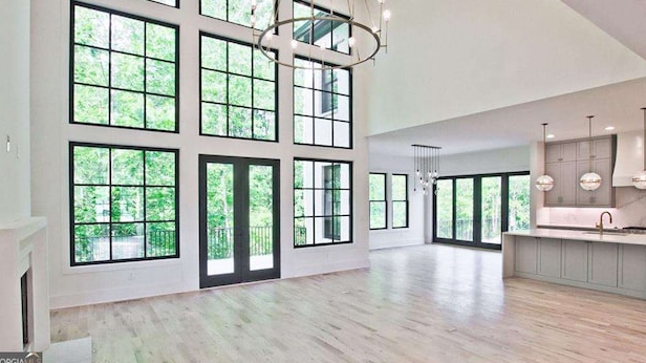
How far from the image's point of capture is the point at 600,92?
4.61m

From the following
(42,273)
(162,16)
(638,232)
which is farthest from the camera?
(638,232)

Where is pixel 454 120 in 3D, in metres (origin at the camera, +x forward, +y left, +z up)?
(6.17, -2.22, 1.04)

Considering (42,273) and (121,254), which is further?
(121,254)

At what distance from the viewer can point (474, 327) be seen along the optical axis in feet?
13.8

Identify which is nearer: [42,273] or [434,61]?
[42,273]

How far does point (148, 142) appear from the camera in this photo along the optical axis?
5606 millimetres

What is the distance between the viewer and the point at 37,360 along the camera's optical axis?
2.99 metres

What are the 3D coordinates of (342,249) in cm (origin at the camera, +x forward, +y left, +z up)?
(765, -41, -142)

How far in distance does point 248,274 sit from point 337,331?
273cm

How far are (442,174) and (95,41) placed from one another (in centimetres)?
975

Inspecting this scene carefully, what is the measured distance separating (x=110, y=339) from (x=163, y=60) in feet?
13.5

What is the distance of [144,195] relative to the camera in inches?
221

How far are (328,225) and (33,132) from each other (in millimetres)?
5025

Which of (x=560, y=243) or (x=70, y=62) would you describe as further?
(x=560, y=243)

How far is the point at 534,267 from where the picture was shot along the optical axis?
6.72 m

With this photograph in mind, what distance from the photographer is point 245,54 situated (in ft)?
21.8

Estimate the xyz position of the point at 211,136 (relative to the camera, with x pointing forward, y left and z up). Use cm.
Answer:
(616, 189, 75)

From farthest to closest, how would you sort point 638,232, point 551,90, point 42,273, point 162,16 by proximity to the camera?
point 638,232, point 162,16, point 551,90, point 42,273

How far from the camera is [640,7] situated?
265 cm

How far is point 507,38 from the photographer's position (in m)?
5.23

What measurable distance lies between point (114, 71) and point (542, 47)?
239 inches

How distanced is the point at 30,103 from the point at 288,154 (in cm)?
389
